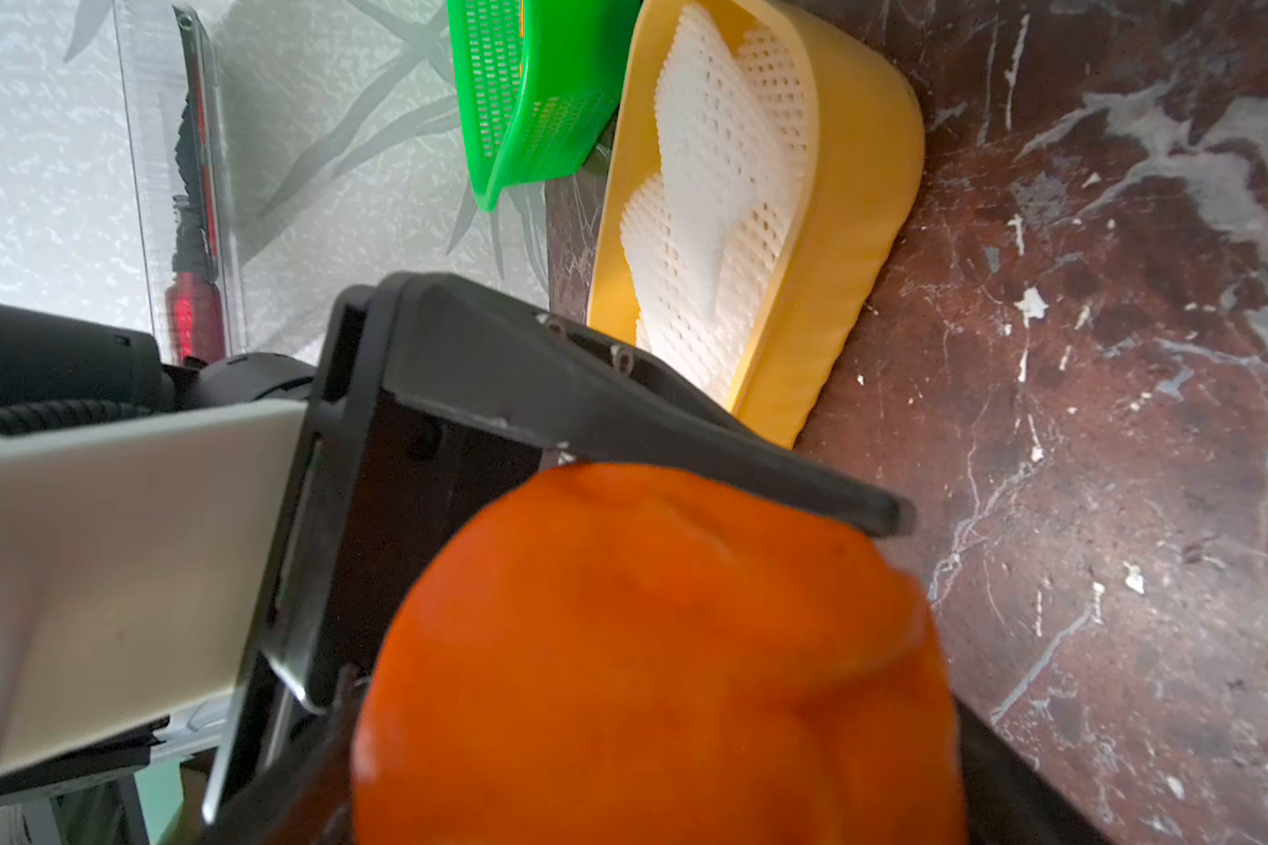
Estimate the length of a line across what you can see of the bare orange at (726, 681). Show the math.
Actual span ≈ 6.5 cm
Edge pixels: (372, 681), (947, 681)
Span in pixels = 947 - 372 = 575 px
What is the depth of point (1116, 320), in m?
0.177
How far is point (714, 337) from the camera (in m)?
0.262
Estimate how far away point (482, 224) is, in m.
0.749
